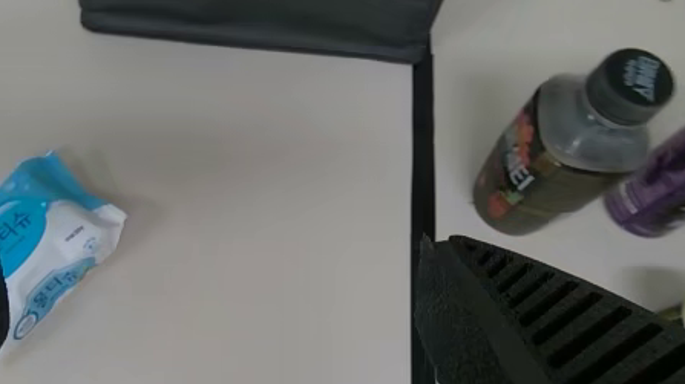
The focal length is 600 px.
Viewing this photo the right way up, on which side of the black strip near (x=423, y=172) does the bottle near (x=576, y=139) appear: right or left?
right
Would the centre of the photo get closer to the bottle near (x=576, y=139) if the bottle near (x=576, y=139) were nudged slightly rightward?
no
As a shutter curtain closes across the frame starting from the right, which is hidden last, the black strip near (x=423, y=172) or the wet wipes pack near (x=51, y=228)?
the wet wipes pack
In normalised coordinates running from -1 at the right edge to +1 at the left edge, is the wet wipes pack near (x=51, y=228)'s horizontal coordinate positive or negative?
positive
